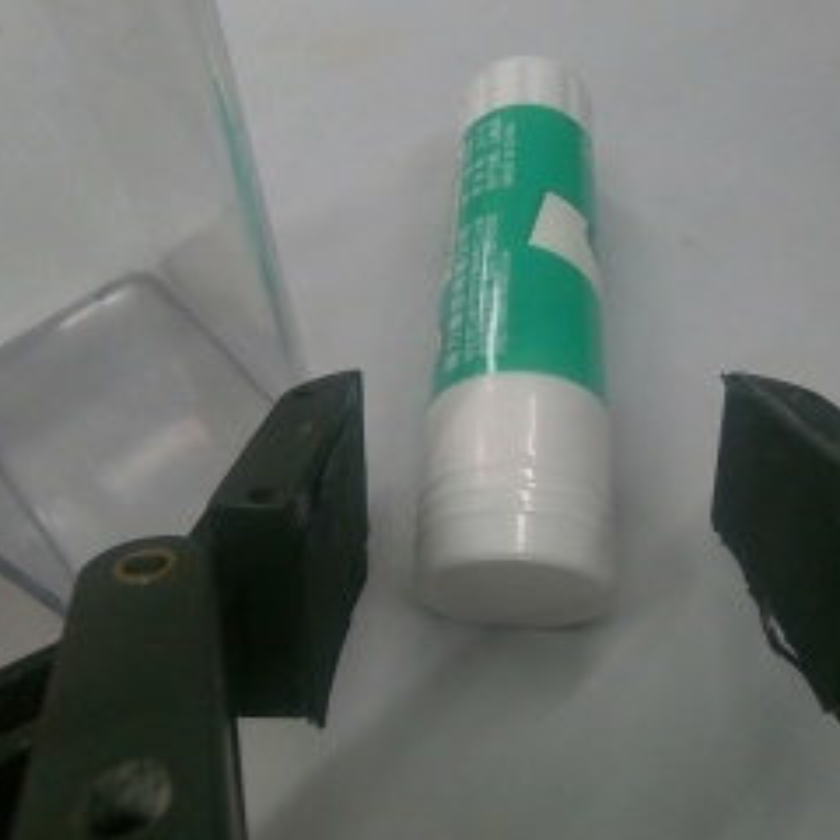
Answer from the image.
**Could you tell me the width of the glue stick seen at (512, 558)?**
2.2 centimetres

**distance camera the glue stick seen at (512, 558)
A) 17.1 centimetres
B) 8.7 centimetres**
B)

